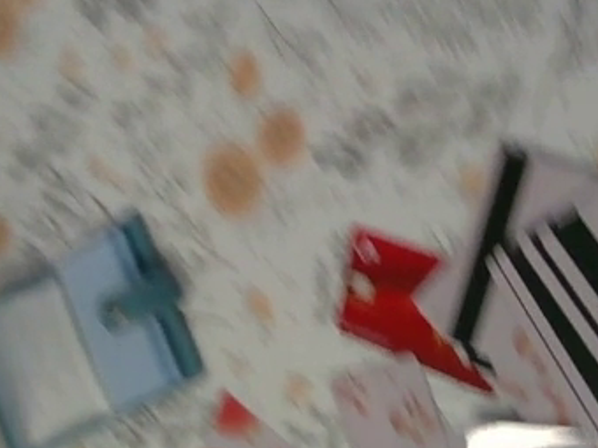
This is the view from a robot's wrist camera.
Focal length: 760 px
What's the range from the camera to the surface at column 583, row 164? About 288 mm
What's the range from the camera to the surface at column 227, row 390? About 420 mm
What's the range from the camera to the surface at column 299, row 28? About 359 mm
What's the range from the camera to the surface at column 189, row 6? About 399 mm
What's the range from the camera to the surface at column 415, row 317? About 342 mm
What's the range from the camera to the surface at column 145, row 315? About 415 mm
